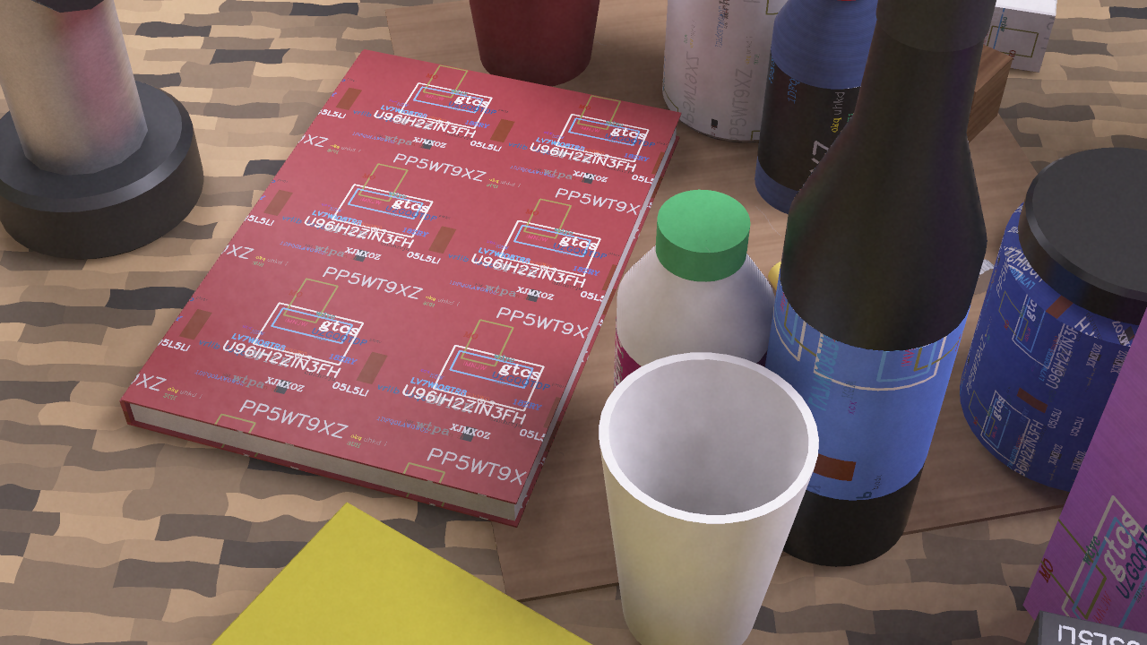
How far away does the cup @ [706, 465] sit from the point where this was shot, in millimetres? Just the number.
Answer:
497
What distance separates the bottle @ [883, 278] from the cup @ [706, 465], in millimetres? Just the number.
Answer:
105
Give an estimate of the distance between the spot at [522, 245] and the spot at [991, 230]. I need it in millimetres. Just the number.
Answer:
208
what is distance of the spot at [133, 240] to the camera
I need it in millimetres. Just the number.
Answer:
631
